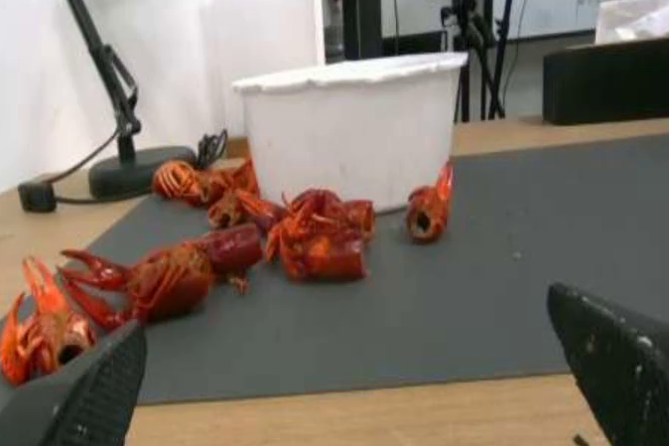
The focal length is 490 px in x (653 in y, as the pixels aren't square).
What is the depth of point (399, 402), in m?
0.204
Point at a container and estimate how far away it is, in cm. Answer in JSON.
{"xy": [361, 130], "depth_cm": 38.5}
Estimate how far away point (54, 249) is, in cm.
45.8
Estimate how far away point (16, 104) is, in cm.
81.5
